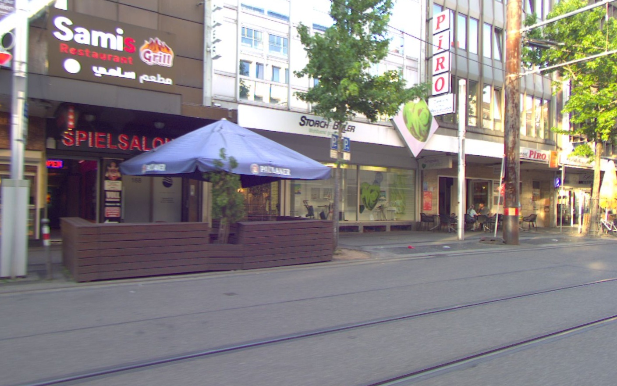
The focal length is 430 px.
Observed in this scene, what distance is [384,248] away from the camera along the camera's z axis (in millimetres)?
12908

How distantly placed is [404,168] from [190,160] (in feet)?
47.7

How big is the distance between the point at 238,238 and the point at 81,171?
9066 mm

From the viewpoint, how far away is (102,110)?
431 inches

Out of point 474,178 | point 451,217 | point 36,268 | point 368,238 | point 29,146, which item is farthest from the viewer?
point 474,178

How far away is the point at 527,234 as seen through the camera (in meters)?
19.5

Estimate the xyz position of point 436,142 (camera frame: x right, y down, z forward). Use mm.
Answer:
(4896, -1878, 17228)

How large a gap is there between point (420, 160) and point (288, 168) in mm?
10902

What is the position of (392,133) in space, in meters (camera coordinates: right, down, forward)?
(2.97, -2.05, 15.83)

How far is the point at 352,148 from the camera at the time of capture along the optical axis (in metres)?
18.3

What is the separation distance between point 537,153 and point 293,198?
1249 centimetres

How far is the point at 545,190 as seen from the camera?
27.6 metres

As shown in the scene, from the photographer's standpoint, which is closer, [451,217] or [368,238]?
[368,238]

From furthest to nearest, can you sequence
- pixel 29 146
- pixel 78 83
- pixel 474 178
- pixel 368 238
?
pixel 474 178
pixel 368 238
pixel 29 146
pixel 78 83

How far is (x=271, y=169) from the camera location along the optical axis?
32.4ft

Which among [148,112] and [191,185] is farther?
[191,185]

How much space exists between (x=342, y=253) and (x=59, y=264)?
6848 mm

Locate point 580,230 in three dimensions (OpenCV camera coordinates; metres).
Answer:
(12.78, 1.71, 21.65)

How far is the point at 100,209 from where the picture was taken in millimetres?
12338

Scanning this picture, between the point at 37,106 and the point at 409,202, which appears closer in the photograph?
the point at 37,106

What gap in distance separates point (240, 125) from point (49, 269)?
6216mm

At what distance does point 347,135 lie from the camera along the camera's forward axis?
14.6 metres

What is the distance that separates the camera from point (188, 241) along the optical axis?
8505 mm
